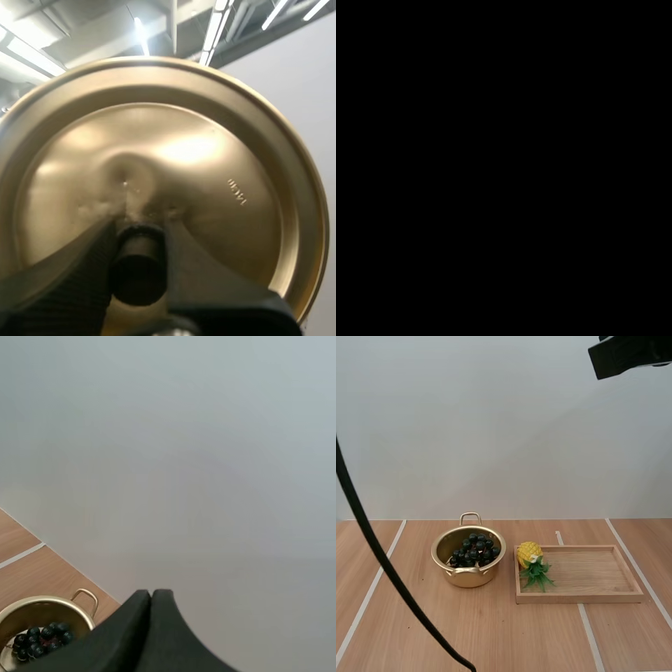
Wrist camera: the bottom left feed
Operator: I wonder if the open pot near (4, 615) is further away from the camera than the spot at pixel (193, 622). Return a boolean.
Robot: false
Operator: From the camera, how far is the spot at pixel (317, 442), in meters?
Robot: Roughly 0.412 m.
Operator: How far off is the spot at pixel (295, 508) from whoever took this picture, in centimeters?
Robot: 45.3 cm or so.
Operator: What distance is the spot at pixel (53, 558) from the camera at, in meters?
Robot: 0.745 m.
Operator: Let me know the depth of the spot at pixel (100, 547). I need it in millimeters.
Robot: Looks like 682 mm.
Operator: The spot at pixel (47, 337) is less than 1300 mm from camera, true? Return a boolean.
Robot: true
